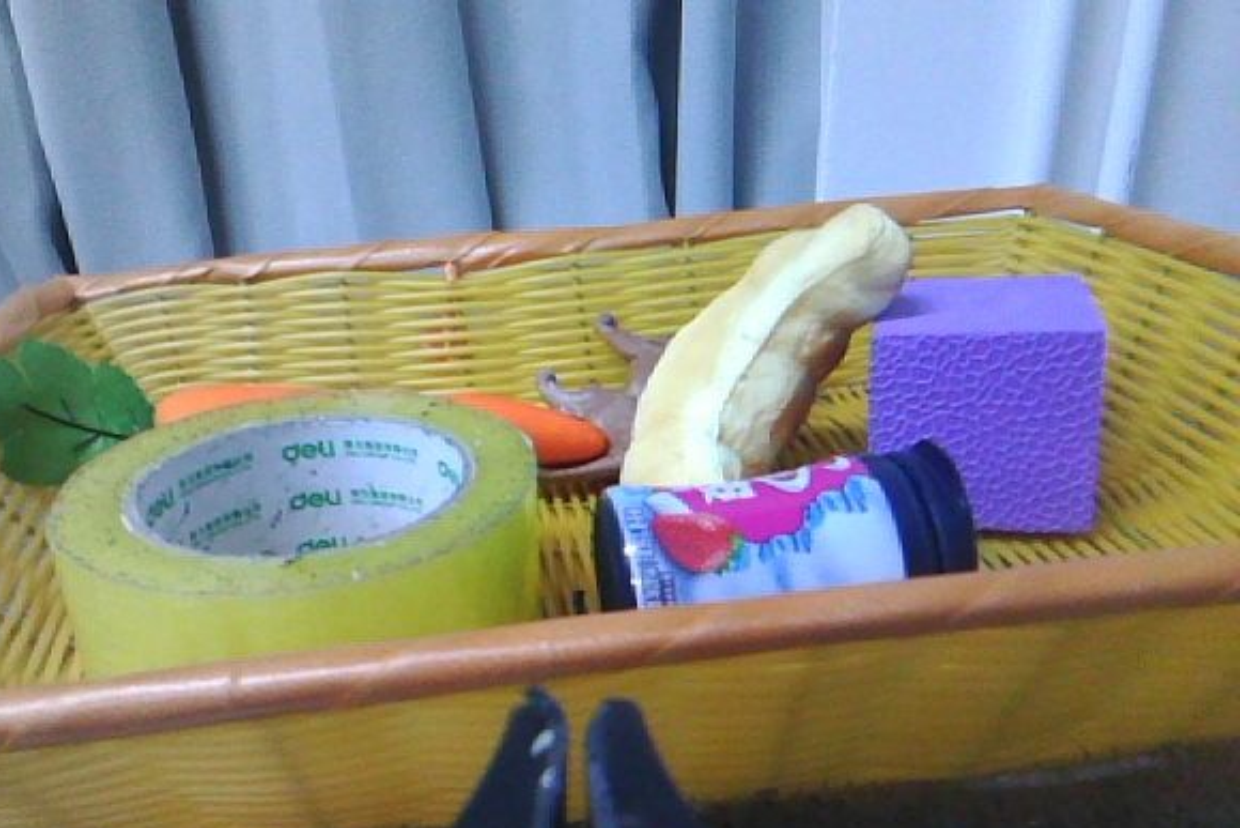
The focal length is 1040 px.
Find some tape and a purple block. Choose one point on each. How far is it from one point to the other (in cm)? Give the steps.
Tape: at (300, 533), depth ≈ 29.5 cm
Purple block: at (990, 396), depth ≈ 28.7 cm
Difference across the image ≈ 19.5 cm
Depth difference = 29.5 - 28.7 = 0.8 cm
Total distance = sqrt(difference across the image^2 + depth difference^2) = sqrt(19.5^2 + 0.8^2) = 19.5 cm
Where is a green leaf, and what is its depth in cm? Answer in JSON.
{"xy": [48, 407], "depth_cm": 32.1}
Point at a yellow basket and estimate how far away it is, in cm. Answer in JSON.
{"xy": [514, 662], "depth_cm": 15.7}
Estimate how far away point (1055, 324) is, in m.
0.280
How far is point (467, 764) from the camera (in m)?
0.186
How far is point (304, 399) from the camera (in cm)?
29.2
